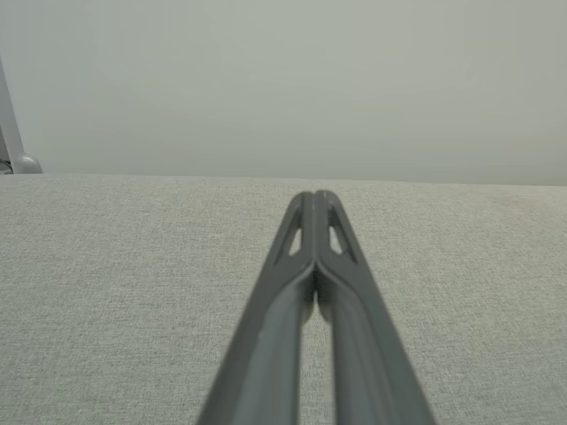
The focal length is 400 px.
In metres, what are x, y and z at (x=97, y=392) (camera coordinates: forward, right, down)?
(0.239, -0.107, 0.103)

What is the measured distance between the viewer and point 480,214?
0.428 metres

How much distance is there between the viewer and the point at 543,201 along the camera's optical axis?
1.576ft

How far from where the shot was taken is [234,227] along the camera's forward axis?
1.227 feet

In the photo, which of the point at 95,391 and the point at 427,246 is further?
the point at 427,246

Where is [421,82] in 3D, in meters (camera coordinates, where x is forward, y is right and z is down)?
(0.626, 0.227, -0.214)

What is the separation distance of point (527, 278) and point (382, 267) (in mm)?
129

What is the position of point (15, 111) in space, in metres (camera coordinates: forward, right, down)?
(0.665, -0.454, -0.171)

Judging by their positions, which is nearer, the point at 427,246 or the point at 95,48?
the point at 427,246

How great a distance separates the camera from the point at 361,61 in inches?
23.93

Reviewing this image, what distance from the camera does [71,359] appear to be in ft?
0.831

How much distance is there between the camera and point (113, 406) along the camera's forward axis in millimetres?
232

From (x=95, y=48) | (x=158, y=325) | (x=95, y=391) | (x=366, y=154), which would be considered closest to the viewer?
(x=95, y=391)

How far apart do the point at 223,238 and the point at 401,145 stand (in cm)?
45.2

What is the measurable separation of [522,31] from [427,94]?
0.561ft

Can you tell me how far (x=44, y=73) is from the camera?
0.625 metres

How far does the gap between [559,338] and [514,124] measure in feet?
1.636

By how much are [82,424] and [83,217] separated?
0.204 m

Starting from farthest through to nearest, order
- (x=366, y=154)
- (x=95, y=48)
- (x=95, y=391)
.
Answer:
(x=366, y=154), (x=95, y=48), (x=95, y=391)

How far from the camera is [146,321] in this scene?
28.0cm

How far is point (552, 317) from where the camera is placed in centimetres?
30.3

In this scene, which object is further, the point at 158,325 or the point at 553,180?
the point at 553,180

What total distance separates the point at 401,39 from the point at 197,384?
556 mm
